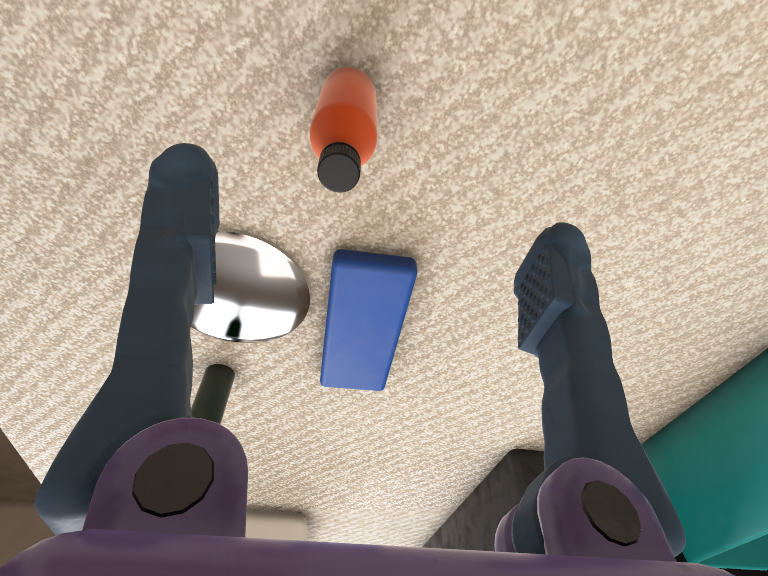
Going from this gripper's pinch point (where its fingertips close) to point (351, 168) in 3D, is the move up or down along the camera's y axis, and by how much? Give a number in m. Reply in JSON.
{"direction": "up", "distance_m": 0.044}

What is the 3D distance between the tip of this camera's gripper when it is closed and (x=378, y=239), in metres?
0.29

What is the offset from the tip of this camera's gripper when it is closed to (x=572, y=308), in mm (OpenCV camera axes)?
(50, 27, -28)

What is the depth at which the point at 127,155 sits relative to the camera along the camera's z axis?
1.177 feet

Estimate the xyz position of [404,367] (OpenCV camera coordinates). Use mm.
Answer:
(29, 111, 569)

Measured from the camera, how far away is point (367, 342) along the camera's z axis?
19.26 inches

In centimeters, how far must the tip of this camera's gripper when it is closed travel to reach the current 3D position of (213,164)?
5.3

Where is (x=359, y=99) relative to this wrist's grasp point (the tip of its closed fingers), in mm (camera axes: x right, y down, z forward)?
(-15, -100, 128)

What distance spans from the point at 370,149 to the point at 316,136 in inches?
1.36

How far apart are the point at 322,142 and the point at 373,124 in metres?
0.04

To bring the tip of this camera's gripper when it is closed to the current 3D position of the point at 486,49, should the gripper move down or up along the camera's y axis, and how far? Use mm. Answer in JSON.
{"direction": "up", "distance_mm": 160}

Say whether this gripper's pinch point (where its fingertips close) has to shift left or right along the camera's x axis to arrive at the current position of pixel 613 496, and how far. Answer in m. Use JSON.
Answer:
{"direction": "right", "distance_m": 0.037}

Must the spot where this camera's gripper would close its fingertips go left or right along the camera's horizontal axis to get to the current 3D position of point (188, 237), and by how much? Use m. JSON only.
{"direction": "left", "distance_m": 0.043}

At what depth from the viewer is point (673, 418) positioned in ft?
2.22

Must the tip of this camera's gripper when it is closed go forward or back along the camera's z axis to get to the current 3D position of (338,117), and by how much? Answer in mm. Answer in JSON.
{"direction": "forward", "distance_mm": 110}

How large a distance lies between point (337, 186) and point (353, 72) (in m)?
0.13

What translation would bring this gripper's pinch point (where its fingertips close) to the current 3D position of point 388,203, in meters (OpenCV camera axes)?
(0.005, -0.061, 0.262)

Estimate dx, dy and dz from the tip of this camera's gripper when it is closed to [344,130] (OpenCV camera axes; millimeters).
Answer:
(-23, -72, 106)

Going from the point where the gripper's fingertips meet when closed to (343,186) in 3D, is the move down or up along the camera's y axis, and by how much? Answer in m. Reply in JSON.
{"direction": "up", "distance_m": 0.036}

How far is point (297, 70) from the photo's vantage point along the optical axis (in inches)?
12.47
